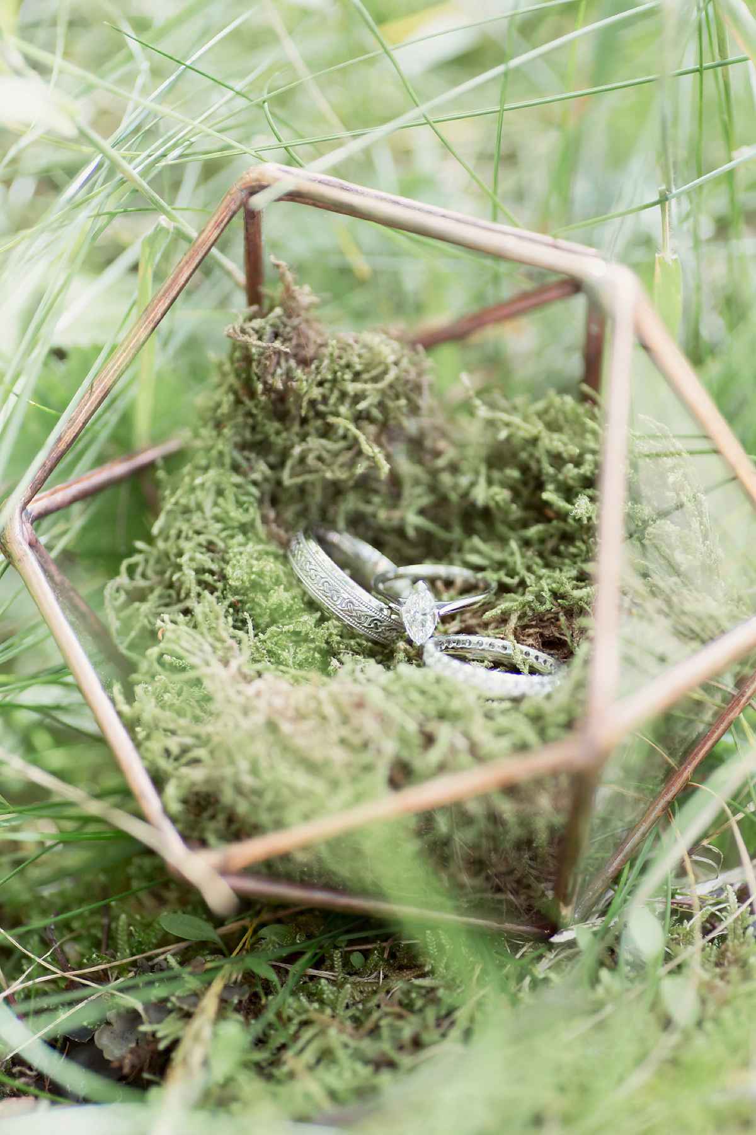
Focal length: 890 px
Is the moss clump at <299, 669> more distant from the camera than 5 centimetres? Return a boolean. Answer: True
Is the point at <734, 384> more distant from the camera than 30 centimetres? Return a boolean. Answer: False
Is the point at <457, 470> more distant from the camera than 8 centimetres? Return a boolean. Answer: True
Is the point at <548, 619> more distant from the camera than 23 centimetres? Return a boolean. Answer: False
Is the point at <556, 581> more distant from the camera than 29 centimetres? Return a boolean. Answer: False
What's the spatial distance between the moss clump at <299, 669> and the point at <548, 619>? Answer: Around 3.4 centimetres, point to point.
